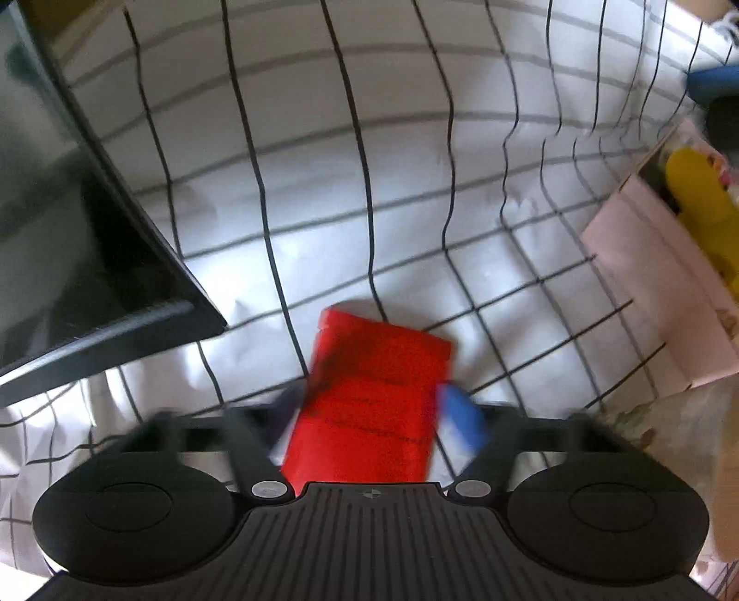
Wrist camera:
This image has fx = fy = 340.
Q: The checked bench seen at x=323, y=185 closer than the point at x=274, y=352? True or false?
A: true
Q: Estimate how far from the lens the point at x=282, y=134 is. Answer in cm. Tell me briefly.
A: The point at x=282, y=134 has a depth from the camera of 13.6 centimeters.
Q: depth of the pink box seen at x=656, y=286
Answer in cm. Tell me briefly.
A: The camera is separated from the pink box seen at x=656, y=286 by 15.8 centimeters.
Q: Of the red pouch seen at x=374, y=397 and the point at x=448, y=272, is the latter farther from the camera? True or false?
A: true
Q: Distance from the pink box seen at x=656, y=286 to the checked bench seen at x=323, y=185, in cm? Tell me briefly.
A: The checked bench seen at x=323, y=185 and the pink box seen at x=656, y=286 are 20.2 centimeters apart.
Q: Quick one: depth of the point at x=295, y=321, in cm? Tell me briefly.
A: The distance from the camera to the point at x=295, y=321 is 16.9 centimeters.
